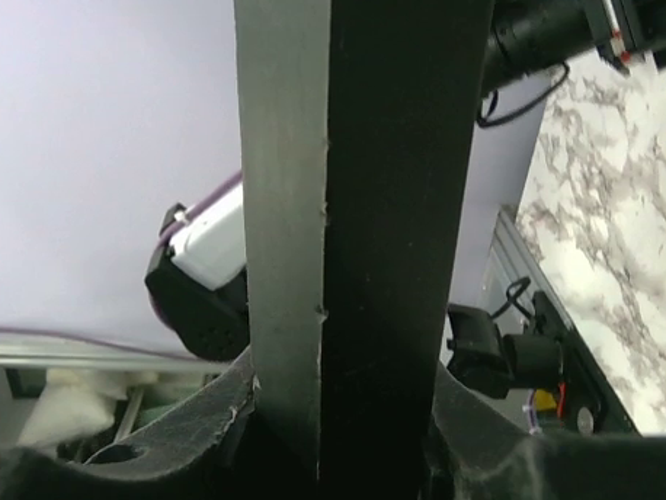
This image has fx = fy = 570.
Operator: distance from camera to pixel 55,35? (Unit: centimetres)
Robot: approximately 71.0 centimeters
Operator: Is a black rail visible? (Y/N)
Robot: Y
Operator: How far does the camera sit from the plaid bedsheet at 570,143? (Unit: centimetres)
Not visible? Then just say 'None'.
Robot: None
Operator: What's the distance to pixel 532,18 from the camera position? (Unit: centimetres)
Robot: approximately 35.5 centimeters
